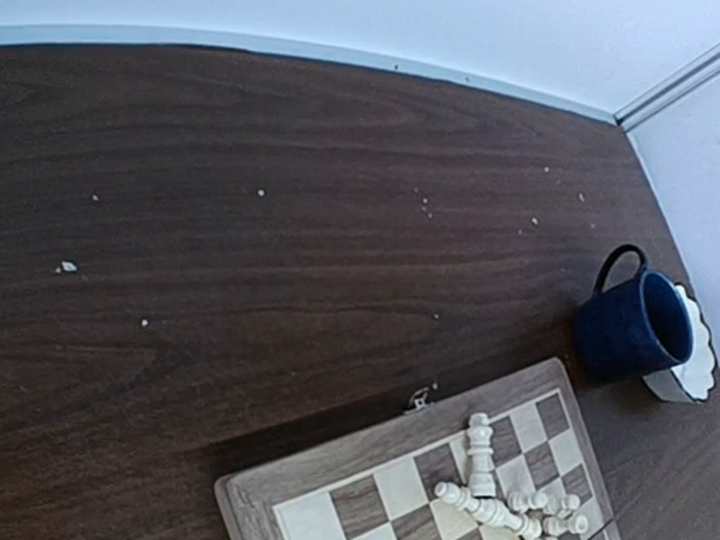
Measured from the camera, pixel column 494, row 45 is 22.0 inches away.
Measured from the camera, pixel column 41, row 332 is 10.3 inches away.
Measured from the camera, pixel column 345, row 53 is 19.1 inches away.
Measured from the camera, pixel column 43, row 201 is 11.4 inches away.
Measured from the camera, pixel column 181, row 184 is 13.4 inches away.
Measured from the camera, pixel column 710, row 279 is 27.6 inches away.
